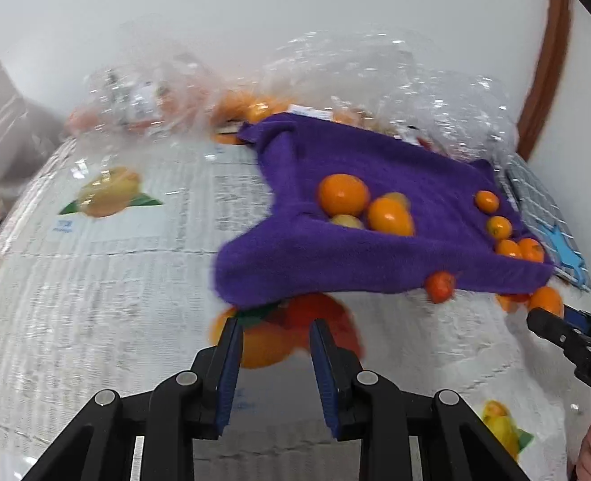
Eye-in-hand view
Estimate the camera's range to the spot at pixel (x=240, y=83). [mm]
347 millimetres
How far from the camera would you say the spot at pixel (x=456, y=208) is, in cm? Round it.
30 centimetres
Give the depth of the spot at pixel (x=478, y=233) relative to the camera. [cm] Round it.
27 centimetres
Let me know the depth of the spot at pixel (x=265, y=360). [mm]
126 millimetres
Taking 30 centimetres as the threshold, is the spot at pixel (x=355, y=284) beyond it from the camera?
no
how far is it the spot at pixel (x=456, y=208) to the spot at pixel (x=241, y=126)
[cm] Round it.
28 centimetres
